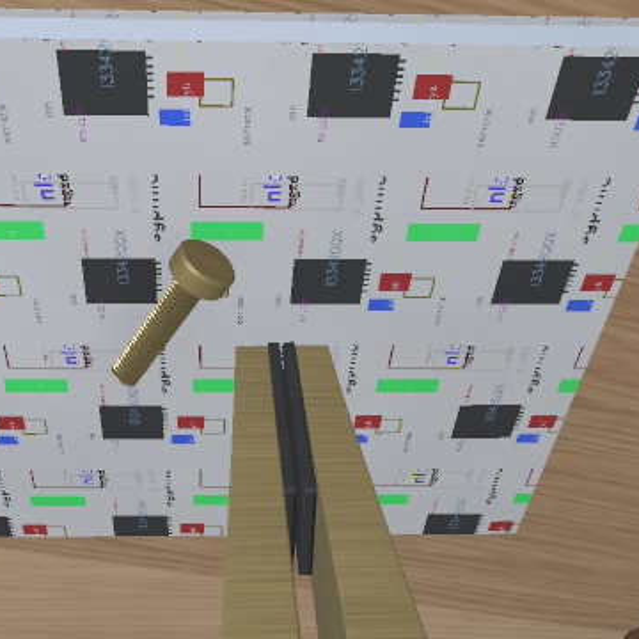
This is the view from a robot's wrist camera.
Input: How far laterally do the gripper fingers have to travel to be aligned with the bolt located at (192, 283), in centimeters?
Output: Left 1.7cm
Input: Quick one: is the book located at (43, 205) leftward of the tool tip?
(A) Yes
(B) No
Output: (A) Yes
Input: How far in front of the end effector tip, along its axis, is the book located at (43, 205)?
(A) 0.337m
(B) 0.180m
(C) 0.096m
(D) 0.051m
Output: (D) 0.051m
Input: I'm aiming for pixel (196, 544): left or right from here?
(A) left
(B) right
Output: (A) left
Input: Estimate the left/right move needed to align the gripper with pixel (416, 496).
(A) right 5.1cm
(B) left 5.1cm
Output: (A) right 5.1cm
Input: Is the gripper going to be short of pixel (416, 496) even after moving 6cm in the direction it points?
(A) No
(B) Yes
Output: (B) Yes
